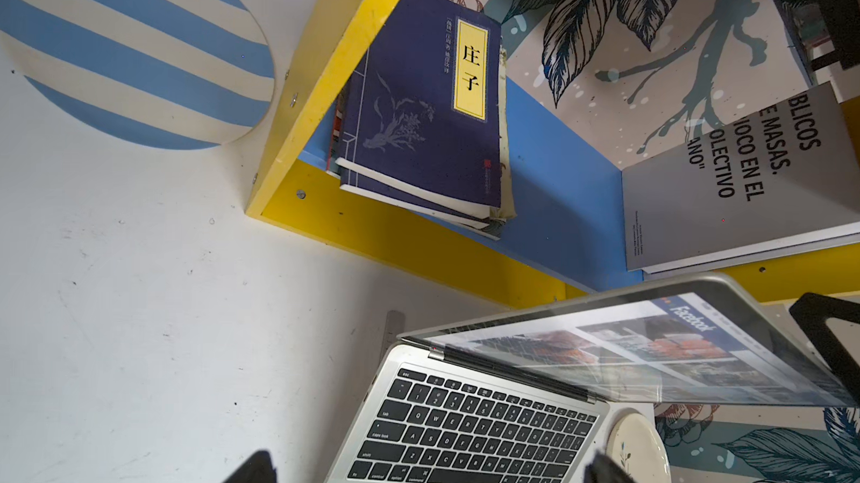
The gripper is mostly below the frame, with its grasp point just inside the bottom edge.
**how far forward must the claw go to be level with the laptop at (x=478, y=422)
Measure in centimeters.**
17.9 centimeters from the fingertips.

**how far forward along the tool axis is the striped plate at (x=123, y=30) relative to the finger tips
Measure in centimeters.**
It's 31.5 centimeters.

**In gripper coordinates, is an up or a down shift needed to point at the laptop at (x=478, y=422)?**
To aim directly at the laptop at (x=478, y=422), the end effector must shift, in its own frame, down.

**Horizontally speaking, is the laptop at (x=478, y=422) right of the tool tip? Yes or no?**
yes

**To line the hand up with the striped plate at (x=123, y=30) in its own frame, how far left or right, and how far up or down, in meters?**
Shift 0.278 meters to the left and 0.116 meters up.

